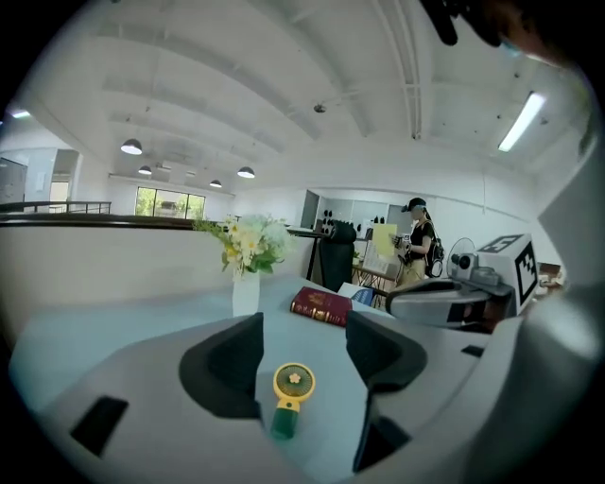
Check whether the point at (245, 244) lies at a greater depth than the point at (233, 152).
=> Nope
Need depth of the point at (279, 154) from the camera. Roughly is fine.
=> About 4.3m.
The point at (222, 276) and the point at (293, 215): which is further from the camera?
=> Probably the point at (293, 215).
